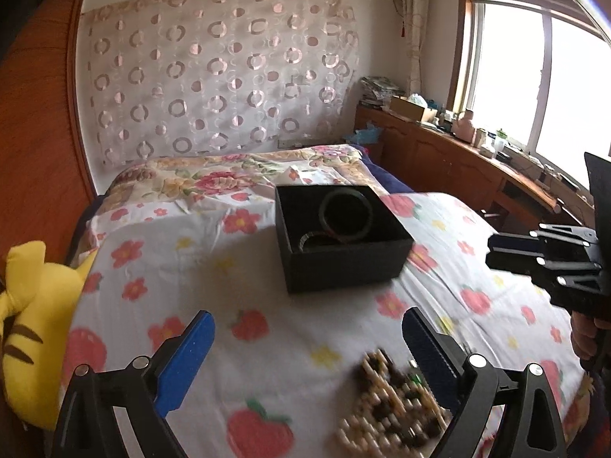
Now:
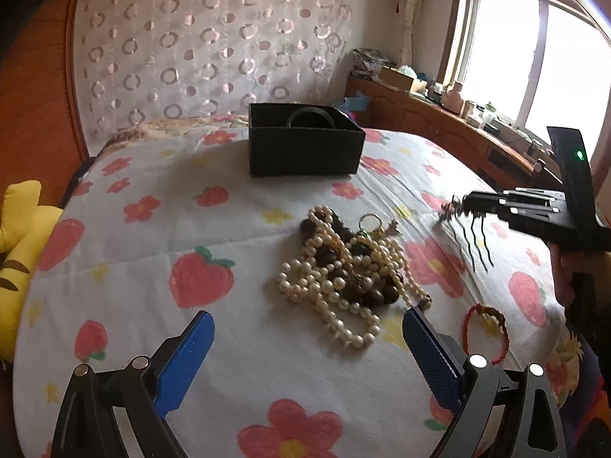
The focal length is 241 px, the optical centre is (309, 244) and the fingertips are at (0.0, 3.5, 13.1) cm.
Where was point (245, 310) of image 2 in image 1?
out of view
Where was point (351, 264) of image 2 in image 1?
[404, 416]
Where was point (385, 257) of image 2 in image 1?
[434, 405]
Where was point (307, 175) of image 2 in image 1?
[348, 288]
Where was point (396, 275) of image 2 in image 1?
[441, 418]
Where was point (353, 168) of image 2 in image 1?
[396, 273]
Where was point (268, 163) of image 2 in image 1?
[307, 281]
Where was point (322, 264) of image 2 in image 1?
[377, 417]
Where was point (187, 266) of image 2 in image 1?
[243, 424]
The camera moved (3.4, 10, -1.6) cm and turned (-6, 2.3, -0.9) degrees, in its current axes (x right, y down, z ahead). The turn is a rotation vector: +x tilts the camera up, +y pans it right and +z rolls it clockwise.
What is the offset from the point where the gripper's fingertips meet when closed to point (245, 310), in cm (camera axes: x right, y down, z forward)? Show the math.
Match in image 1: out of view, so can't triangulate
Estimated depth ≈ 14.7 cm
Right of the camera ≈ -4.1 cm
Down from the camera ≈ 4.2 cm
From the fingertips = (right, down, depth) − fingertips = (-4.1, 4.2, 14.7) − (0.0, 3.5, 13.1) = (-4.1, 0.7, 1.6) cm
Between the fingers? maybe
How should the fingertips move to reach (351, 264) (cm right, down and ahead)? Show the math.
Match in image 1: (404, 416)
Lens distortion: too large to triangulate
Estimated depth ≈ 16.8 cm
Right of the camera = (x − centre x) × depth / focal length = (351 − 309) × 16.8 / 241 = 2.9 cm
Down from the camera = (y − centre y) × depth / focal length = (264 − 244) × 16.8 / 241 = 1.4 cm
From the fingertips = (right, down, depth) − fingertips = (2.9, 1.4, 16.8) − (0.0, 3.5, 13.1) = (2.9, -2.1, 3.7) cm
Between the fingers? no
